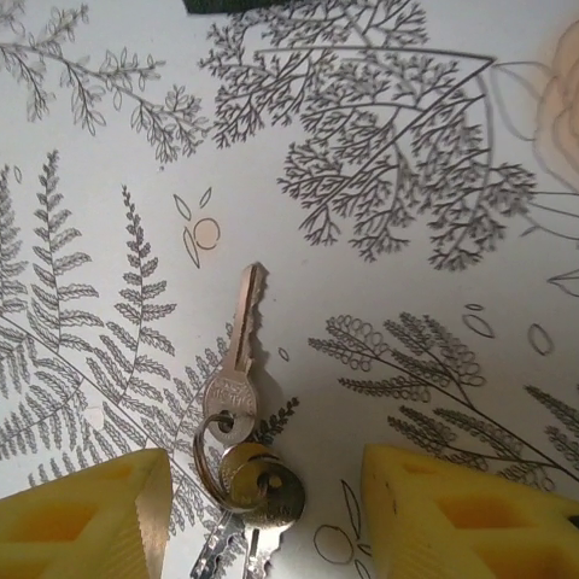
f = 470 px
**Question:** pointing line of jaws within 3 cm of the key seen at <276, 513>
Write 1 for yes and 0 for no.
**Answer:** 1

